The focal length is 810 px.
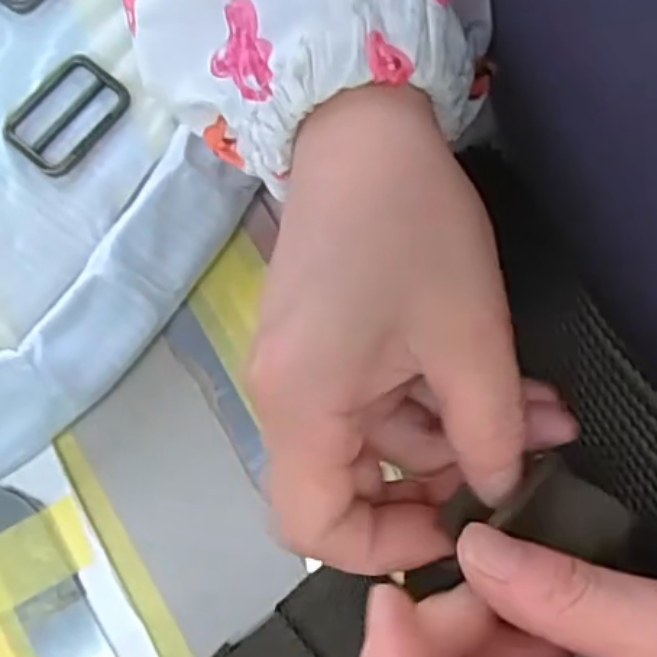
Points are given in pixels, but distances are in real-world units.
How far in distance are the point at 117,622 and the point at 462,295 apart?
0.548 ft

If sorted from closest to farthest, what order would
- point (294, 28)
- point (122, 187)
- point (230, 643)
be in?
point (294, 28)
point (230, 643)
point (122, 187)

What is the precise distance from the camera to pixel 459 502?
0.671ft

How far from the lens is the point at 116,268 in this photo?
0.274 metres

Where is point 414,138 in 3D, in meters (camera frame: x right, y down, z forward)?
(0.020, -0.044, 0.187)

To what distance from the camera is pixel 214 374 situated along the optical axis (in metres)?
0.284

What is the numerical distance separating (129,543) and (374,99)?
17.0cm

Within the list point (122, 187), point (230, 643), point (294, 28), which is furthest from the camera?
point (122, 187)

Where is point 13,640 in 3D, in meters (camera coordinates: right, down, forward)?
(-0.103, 0.102, 0.263)

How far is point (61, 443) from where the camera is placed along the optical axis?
0.276 metres

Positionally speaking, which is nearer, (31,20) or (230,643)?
(230,643)

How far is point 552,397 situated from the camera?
8.61 inches

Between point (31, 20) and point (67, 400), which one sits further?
point (31, 20)

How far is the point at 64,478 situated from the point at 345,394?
0.444 ft

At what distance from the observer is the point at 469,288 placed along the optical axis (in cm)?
18.3

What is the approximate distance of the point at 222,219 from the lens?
281 mm

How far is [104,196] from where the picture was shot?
0.954 ft

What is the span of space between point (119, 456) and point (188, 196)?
0.093 meters

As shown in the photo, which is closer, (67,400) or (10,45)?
(67,400)

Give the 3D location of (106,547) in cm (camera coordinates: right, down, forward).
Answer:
(-7.5, 7.4, 27.0)

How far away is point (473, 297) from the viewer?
0.183 metres

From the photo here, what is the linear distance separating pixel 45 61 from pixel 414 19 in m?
0.167

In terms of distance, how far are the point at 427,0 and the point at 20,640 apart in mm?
229
